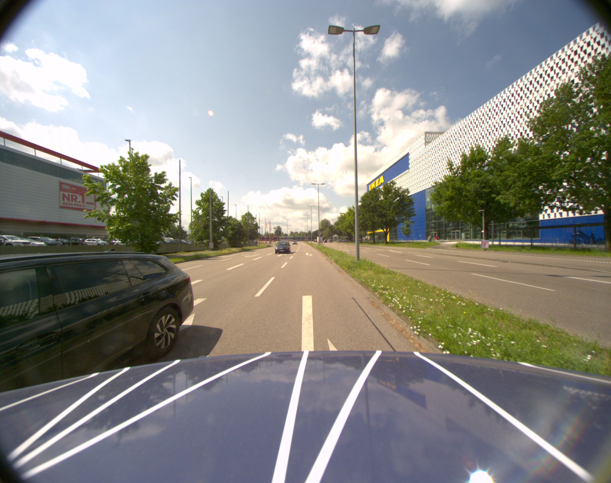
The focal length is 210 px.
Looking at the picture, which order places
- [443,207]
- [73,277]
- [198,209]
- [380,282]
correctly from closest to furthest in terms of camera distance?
[73,277] → [380,282] → [443,207] → [198,209]

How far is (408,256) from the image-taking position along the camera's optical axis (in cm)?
2000

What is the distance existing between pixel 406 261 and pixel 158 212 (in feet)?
70.1

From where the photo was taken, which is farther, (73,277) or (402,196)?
(402,196)

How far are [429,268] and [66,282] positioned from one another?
511 inches

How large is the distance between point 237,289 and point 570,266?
18.1 m

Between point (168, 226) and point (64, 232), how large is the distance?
7529cm

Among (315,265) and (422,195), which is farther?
(422,195)

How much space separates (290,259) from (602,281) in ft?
53.1

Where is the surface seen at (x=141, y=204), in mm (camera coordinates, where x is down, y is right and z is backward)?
(-3923, -16521, -21466)

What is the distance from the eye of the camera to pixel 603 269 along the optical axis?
1109 centimetres

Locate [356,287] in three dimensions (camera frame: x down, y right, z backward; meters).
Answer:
(1.36, 1.57, -6.75)

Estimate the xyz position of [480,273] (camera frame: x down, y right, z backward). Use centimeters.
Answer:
(141, 819, -1009)

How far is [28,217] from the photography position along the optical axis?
57.6 meters

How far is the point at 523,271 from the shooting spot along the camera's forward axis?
1125cm

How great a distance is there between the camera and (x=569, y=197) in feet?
69.6

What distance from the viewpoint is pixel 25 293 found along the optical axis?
5.65ft

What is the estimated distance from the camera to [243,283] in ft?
27.6

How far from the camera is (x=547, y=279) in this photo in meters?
8.83

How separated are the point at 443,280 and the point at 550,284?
3.74 meters

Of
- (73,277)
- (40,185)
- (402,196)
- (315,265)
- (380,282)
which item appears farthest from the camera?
(40,185)

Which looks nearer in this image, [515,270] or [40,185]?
[515,270]

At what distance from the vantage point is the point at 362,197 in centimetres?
5528
